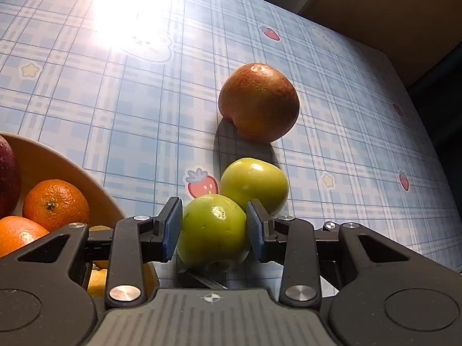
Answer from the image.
Query: If the frame stays fixed, which way must the picture move to put the orange-rimmed bowl located at column 67, row 162 in the centre, left or right?
Result: Right
Query: To put the orange-rimmed bowl located at column 67, row 162 dead centre, is aiming the camera a bit more to the right the correct fix?
Result: No
Query: Printing this photo line by line beginning at the top, would the reddish-brown fruit located at column 258, row 101 start printing earlier than the green fruit located at column 213, row 231?
Result: Yes
